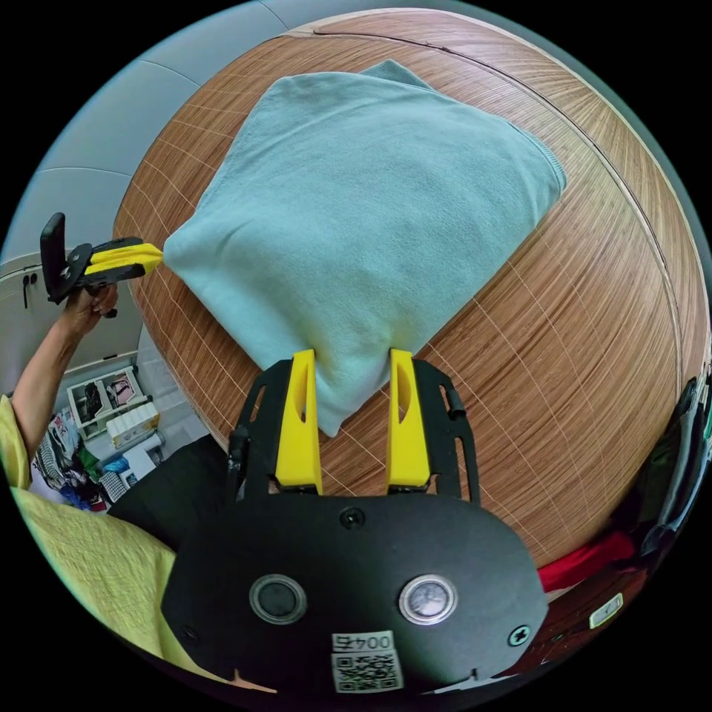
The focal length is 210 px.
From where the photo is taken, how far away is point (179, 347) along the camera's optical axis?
0.259m

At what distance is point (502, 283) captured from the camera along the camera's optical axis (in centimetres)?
16.3

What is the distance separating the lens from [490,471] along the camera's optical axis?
210 millimetres

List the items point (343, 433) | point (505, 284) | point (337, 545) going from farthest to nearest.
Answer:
1. point (343, 433)
2. point (505, 284)
3. point (337, 545)

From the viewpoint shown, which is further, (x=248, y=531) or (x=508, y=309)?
(x=508, y=309)

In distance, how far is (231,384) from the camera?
9.73 inches

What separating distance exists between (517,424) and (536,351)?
0.283ft

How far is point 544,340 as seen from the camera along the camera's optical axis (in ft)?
0.542

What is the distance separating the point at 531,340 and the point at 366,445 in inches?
8.53

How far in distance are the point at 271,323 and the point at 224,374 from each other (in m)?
0.145

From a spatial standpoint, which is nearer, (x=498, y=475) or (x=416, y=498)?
(x=416, y=498)

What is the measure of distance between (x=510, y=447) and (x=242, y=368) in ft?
1.136

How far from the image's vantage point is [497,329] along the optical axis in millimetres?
175

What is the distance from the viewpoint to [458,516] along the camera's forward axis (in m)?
0.044

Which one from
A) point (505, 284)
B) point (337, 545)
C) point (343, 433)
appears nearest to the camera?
point (337, 545)

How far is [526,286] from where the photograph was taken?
15.8 centimetres

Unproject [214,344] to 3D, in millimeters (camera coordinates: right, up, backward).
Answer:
(-196, 23, -241)

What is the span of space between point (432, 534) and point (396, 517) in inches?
0.43

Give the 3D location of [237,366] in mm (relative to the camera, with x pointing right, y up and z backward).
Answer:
(-155, -5, -238)

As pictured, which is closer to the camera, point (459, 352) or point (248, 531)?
point (248, 531)

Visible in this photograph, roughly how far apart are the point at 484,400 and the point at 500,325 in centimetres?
8.0

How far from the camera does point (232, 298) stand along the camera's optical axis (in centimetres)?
16.6

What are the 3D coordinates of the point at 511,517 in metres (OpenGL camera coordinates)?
(0.247, -0.252, -0.222)
